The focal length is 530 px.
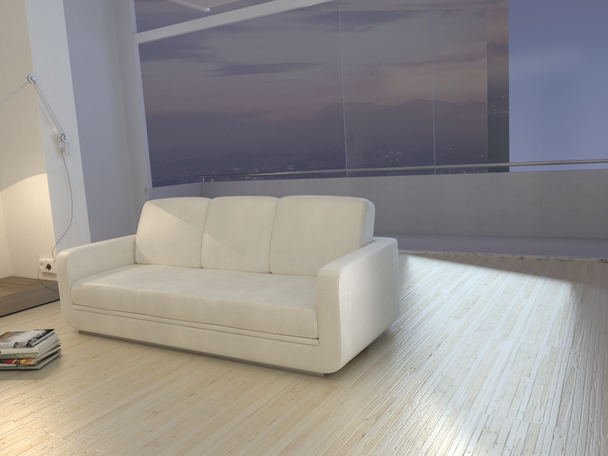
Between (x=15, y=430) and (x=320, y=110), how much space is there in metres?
9.55

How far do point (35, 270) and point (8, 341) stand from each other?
71.7 inches

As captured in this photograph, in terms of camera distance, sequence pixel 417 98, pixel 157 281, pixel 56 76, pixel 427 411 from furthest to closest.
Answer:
pixel 417 98
pixel 56 76
pixel 157 281
pixel 427 411

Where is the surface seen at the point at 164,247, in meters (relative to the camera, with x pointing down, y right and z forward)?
(0.14, -1.01, 3.81)

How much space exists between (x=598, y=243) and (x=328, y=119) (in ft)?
23.6

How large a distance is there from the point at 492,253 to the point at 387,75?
2.11 metres

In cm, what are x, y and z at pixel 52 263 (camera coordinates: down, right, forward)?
(30, -215, 451)

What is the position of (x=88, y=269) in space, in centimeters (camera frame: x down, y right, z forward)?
(29, -150, 367)

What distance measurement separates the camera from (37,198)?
4.51 m

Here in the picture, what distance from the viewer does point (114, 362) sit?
302 cm

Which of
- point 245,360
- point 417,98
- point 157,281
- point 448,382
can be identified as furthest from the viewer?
point 417,98

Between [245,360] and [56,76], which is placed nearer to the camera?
[245,360]

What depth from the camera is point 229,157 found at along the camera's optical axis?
10888 mm

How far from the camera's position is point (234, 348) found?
2.88m

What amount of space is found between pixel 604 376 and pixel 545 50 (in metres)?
3.28

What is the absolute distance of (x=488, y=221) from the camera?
5183 mm

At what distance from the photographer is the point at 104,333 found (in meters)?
3.43

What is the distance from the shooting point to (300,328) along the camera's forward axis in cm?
263

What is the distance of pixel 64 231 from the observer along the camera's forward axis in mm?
4551

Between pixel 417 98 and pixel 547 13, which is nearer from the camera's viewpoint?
pixel 547 13

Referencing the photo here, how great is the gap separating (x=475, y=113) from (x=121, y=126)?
15.8ft

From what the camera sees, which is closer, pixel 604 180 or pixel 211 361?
pixel 211 361

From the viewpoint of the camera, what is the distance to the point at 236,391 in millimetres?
2551
